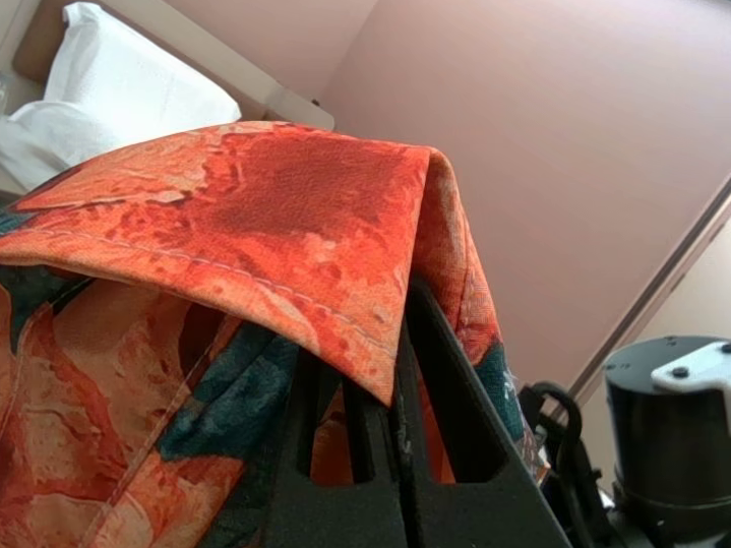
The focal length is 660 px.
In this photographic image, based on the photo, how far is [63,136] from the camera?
1.564 meters

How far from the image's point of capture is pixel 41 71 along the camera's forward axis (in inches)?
68.56

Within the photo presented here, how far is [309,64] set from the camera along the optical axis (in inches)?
94.93

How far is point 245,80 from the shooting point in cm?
222.8

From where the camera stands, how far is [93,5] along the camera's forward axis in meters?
1.688

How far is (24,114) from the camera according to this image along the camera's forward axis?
5.123ft

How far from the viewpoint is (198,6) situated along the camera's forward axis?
199.5 centimetres
